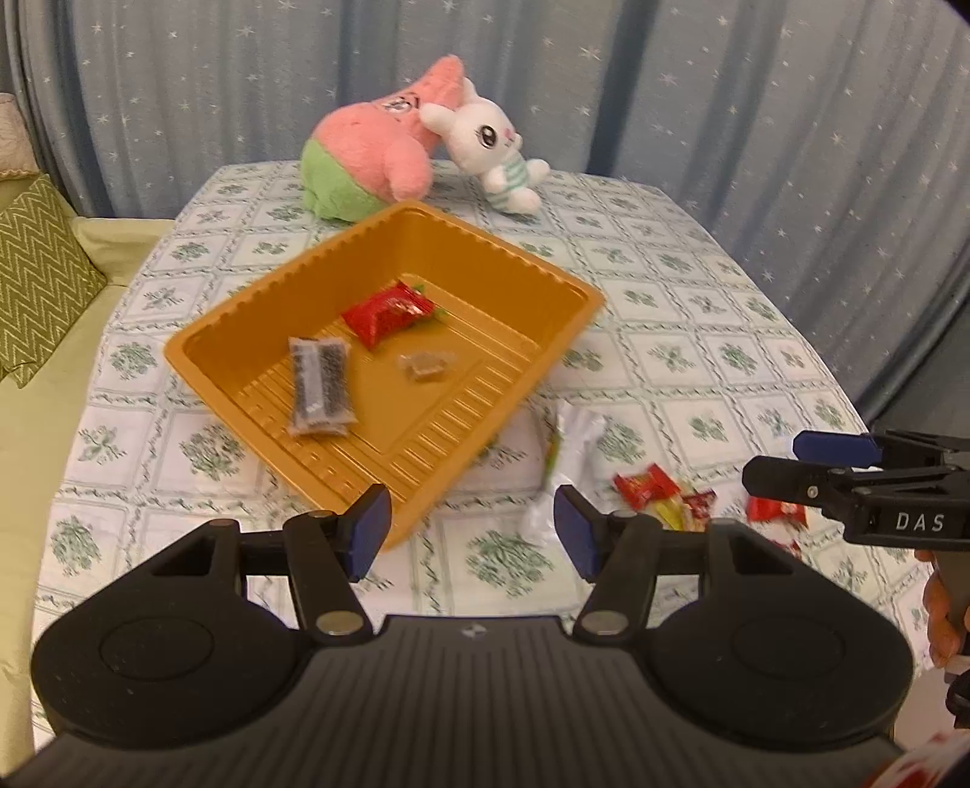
Query: Roughly where is the dark seed bar relative to the camera, in cm? Use x forward, y left, z up for the axes and give x, y, z.
Result: (30.9, 10.9, 0.1)
Query: I need the 3D location of the red packet in the camera's coordinate frame (x forward, y left, z up). What is it in cm?
Result: (36.1, 6.9, 5.5)
Query: so where's the silver wrapper relative to the camera? x, y, z please, in cm, axes x forward, y left, z up.
Result: (31.2, -7.1, -3.8)
